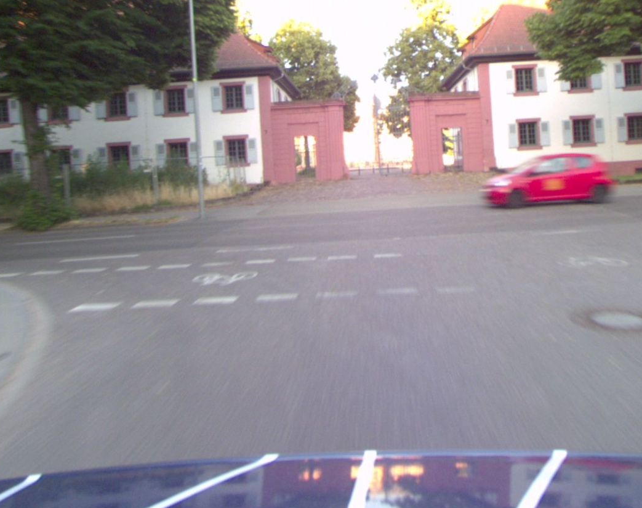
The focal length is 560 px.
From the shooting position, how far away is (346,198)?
74.0 feet

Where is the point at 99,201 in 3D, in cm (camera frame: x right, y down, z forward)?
(-904, -229, 2413)

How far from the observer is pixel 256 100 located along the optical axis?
3026 centimetres

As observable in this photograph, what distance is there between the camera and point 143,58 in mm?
21100

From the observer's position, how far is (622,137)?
28.9m

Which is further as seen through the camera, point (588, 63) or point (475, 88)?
point (475, 88)

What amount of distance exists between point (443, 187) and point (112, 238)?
1449 centimetres

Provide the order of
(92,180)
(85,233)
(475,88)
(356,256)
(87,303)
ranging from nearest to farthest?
(87,303)
(356,256)
(85,233)
(92,180)
(475,88)

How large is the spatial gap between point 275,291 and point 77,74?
14.8m

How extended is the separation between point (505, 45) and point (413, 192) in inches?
485

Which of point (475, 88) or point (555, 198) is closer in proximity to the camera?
point (555, 198)

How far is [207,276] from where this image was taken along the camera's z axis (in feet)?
30.1

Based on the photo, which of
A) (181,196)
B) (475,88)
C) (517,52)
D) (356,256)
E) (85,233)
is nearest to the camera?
(356,256)

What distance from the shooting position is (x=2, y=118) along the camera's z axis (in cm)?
3175

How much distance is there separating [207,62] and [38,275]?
14181 mm

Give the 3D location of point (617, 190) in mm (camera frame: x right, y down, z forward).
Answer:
(8063, -1686, 14382)

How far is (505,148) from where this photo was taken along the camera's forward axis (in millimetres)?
29566

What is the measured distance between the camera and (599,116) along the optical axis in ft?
94.6

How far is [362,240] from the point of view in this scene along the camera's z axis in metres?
11.8

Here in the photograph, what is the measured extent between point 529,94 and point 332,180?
11923 millimetres

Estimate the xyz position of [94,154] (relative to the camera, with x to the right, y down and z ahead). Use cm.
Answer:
(-1223, -556, 3149)

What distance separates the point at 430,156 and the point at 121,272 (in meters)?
22.9
